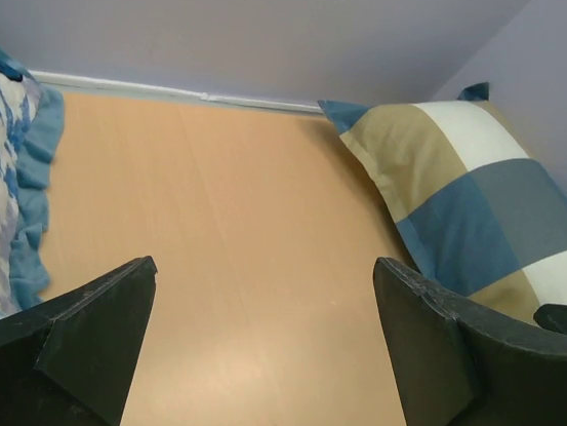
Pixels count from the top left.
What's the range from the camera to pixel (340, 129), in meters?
approximately 0.715 meters

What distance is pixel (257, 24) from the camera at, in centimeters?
approximately 58.9 centimeters

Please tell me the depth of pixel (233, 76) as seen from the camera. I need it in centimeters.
approximately 66.7 centimeters

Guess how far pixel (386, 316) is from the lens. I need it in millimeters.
approximately 138 millimeters

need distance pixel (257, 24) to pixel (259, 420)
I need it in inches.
approximately 20.8 inches

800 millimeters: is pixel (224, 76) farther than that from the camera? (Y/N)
N

